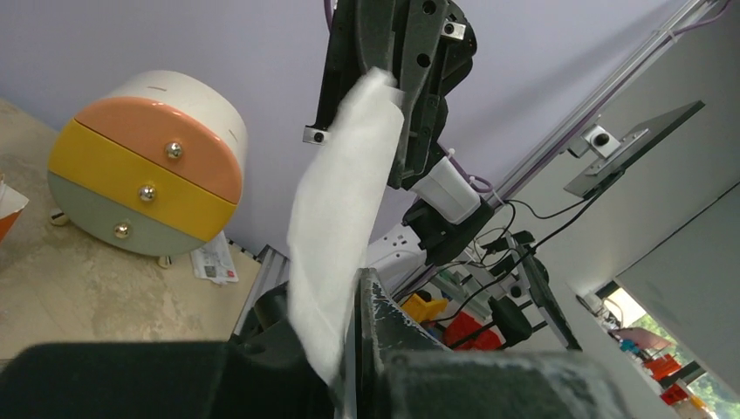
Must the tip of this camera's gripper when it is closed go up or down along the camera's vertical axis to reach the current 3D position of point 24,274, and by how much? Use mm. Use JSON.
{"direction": "down", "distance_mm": 50}

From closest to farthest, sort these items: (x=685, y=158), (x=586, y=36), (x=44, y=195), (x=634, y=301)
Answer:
(x=44, y=195) → (x=586, y=36) → (x=685, y=158) → (x=634, y=301)

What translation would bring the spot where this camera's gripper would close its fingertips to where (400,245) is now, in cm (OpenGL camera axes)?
(4.5, -2.3, -40.4)

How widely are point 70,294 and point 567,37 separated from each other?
0.868 metres

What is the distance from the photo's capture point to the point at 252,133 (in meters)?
0.730

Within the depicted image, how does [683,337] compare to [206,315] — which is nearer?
[206,315]

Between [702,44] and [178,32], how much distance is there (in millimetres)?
2884

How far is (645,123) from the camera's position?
70.0 cm

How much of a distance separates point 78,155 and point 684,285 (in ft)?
11.054

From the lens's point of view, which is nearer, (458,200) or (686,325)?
(458,200)

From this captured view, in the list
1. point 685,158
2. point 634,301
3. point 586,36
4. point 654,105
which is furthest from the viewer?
point 634,301

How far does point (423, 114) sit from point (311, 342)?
0.178 metres

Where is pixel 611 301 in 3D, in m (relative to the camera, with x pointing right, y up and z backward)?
(1.827, -0.685, -2.881)

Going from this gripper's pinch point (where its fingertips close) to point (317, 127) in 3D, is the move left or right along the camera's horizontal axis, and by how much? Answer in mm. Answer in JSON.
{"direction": "left", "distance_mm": 30}

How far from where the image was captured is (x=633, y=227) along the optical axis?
9.108ft

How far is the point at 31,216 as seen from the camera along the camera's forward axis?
0.517 metres

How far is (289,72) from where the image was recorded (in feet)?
2.249

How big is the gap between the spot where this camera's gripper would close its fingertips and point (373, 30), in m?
0.132

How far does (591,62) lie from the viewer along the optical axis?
68.7cm

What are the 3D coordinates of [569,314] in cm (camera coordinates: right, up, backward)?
(145.7, -76.2, -280.0)

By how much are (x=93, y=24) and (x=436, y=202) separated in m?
0.667

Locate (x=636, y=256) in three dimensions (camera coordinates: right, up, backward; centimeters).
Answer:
(203.0, -33.4, -288.9)

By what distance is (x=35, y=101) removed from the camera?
0.690m

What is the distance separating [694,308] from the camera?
8.154 ft

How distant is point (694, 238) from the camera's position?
2.729 meters

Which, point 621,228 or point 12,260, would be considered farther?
point 621,228

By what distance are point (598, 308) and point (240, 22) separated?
3.096 metres
